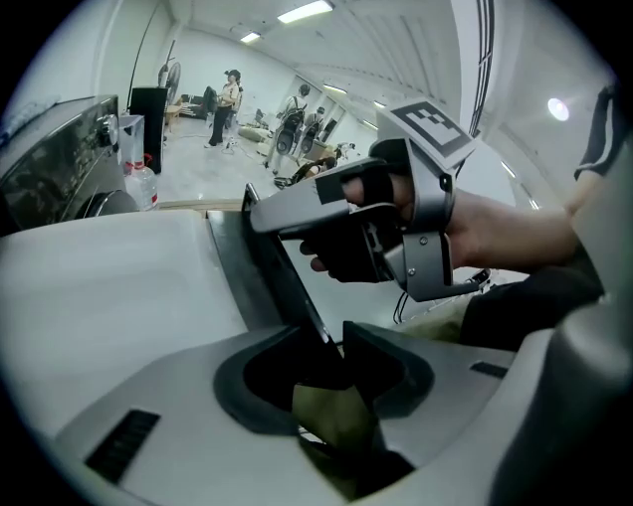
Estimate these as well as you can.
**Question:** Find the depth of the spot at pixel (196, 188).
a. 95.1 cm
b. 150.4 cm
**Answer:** b

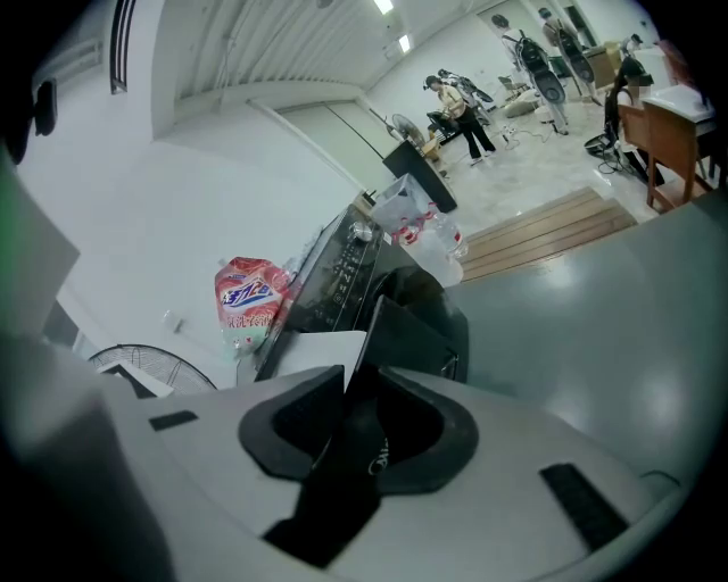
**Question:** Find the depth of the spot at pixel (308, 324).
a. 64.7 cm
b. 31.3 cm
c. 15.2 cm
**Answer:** b

